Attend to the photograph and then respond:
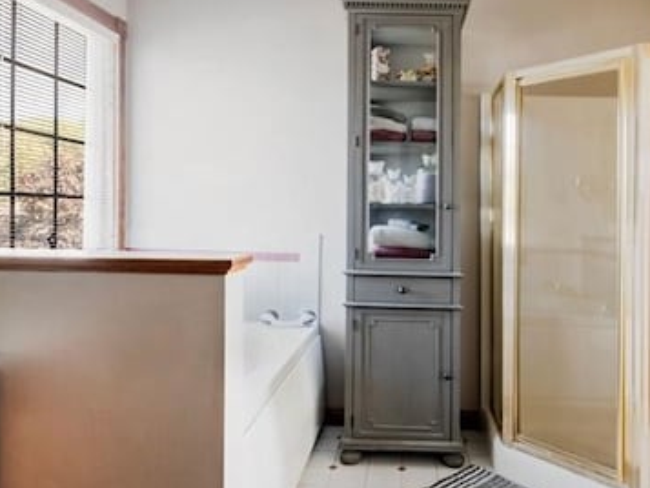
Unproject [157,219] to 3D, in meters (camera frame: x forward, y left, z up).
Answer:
(3.06, 0.89, 0.14)

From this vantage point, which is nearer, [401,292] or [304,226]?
[401,292]

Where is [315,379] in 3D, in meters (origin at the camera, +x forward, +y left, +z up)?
(2.72, 0.03, -0.67)

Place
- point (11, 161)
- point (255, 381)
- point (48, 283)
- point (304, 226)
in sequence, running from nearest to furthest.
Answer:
point (48, 283), point (255, 381), point (11, 161), point (304, 226)

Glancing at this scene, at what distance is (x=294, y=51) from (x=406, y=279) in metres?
1.40

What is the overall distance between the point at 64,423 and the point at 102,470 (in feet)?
0.49

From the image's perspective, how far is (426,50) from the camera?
244 cm

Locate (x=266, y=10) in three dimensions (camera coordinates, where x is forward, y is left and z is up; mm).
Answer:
(2899, 302, 1277)

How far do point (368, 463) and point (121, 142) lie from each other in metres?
2.07

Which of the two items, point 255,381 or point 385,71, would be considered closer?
point 255,381

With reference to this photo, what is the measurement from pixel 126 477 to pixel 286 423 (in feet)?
2.57

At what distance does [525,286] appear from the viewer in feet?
7.79

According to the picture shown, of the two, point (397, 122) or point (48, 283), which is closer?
point (48, 283)

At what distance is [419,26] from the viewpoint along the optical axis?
238 centimetres

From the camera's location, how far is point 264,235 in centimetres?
299

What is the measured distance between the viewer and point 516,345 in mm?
2402

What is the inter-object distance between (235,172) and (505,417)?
1.87 meters

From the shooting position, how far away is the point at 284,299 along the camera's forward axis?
9.77 ft

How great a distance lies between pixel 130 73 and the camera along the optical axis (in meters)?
3.02

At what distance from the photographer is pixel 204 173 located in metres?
3.02

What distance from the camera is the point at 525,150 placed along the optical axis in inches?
92.1

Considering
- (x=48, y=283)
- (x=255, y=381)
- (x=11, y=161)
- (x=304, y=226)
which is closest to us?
(x=48, y=283)

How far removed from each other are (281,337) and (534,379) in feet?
3.92
